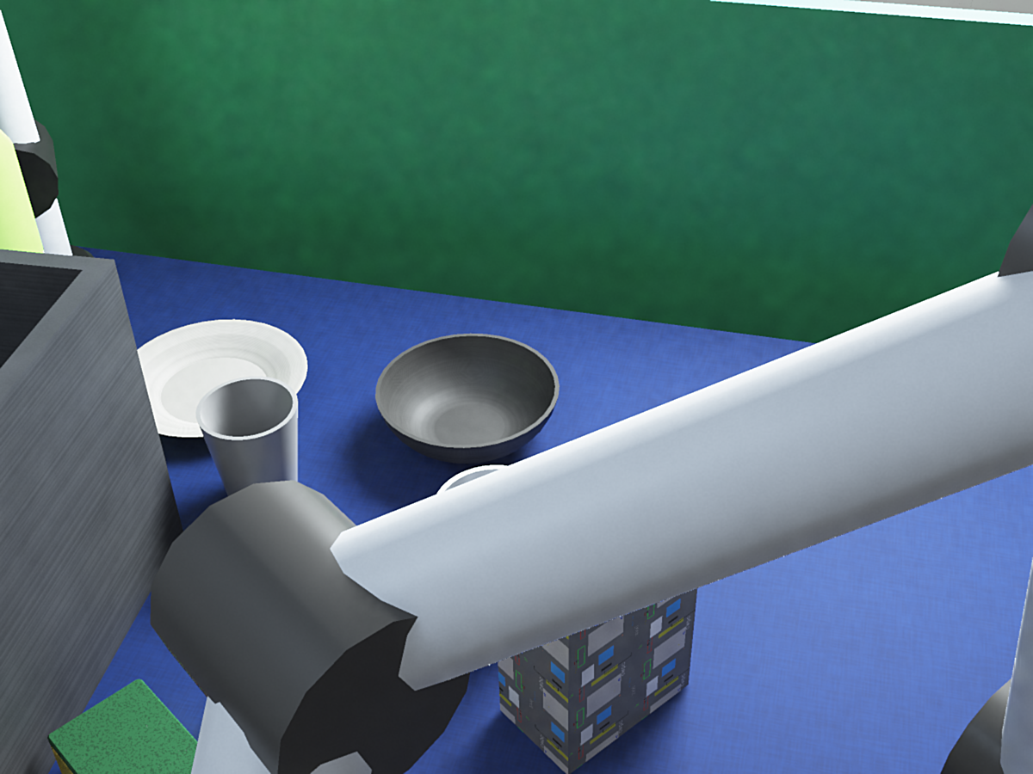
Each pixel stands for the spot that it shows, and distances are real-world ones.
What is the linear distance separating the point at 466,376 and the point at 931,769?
439mm

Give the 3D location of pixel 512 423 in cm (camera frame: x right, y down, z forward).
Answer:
(-0.3, 2.7, 95.5)

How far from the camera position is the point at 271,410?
0.89m

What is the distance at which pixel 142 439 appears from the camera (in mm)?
802

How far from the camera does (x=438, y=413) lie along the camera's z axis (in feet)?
3.17

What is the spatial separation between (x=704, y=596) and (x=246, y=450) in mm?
310

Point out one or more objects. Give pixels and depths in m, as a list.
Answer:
- plate [211,364]: 1.021 m

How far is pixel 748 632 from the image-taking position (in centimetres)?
79.9

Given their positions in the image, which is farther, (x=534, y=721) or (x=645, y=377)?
(x=645, y=377)

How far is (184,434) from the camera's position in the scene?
932mm

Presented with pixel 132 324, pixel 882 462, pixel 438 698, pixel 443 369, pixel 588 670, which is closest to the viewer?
pixel 882 462

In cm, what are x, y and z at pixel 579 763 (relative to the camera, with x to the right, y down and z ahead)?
(3.5, 21.1, 72.3)

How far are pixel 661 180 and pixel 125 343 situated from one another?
496 mm

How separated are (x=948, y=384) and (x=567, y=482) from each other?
104 mm

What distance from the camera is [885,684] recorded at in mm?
766

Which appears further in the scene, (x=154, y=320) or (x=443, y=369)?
(x=154, y=320)

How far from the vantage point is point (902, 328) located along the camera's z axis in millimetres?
348

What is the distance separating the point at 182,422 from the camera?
0.96 m
